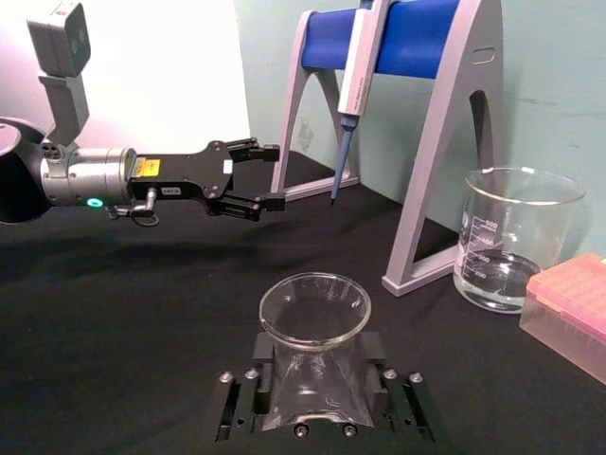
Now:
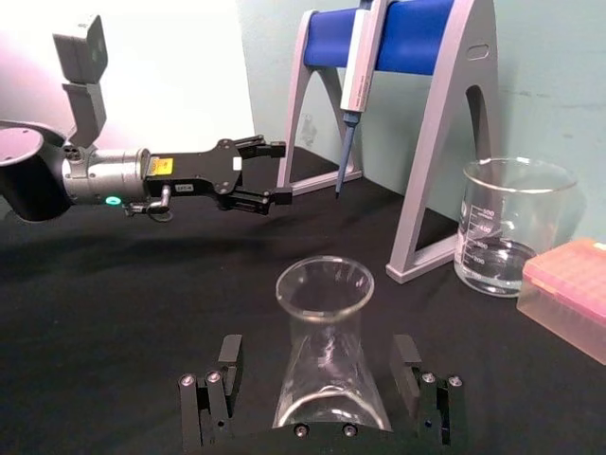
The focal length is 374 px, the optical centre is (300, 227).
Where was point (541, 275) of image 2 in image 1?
[545, 292]
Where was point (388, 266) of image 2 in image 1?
[384, 278]
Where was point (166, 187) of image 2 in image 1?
[151, 189]
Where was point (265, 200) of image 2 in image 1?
[256, 206]
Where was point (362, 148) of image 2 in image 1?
[359, 153]
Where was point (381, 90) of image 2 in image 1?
[380, 93]
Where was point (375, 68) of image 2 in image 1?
[375, 71]
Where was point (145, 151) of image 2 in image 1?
[130, 151]
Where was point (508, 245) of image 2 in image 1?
[510, 259]
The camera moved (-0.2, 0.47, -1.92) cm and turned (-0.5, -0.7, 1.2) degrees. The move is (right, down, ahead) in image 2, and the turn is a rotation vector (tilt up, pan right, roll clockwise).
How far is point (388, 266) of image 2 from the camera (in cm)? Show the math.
Same point in image 1: (384, 278)
Lens distortion: small
With the camera's turn undone = (384, 278) rotated by (0.5, 0.7, -1.2) degrees = (390, 273)
Shift in y = 273 - 266 = 7 px, too small to triangulate
Depth by eye ≈ 41.1 cm
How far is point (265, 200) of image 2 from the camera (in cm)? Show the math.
Same point in image 1: (256, 206)
Lens distortion: small
With the camera's turn undone = (256, 206) rotated by (0.5, 0.7, -1.2) degrees = (260, 204)
Shift in x = 260 - 265 = -5 px, too small to triangulate
Depth by eye ≈ 36.6 cm
